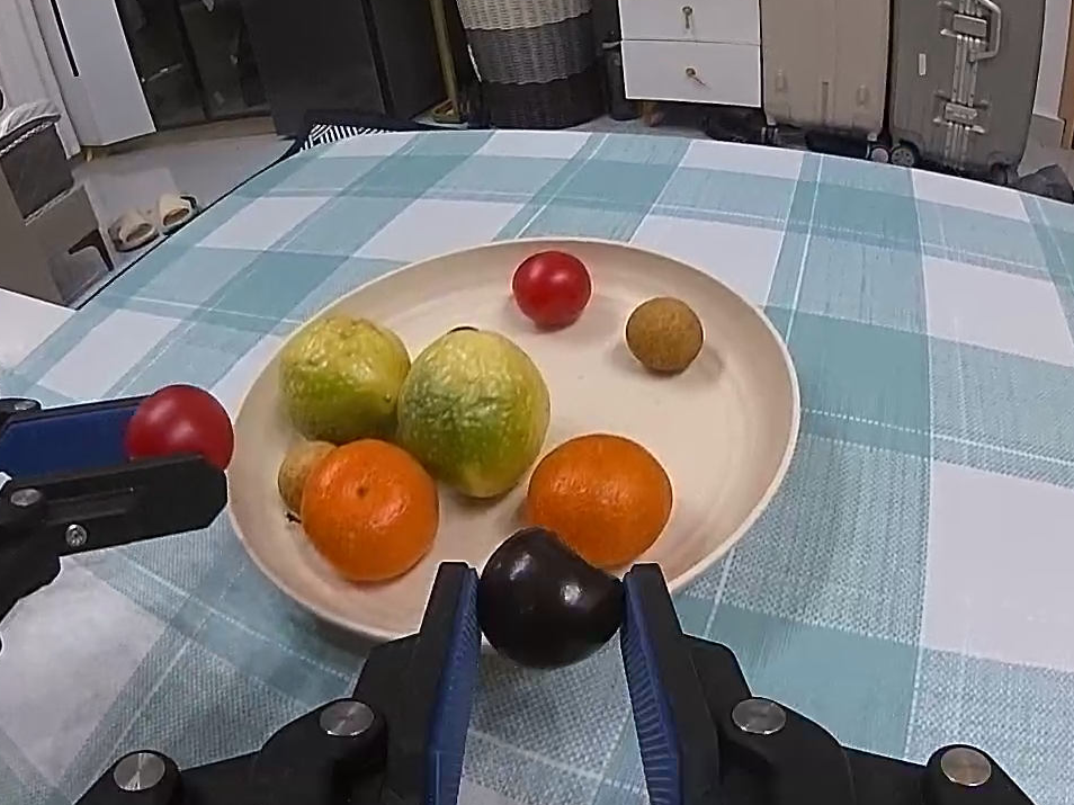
If I'm looking through this camera, how far away is the dark plum, in cm? Round it. Digits only.
12
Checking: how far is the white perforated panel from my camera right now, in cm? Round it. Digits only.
no white perforated panel in this image
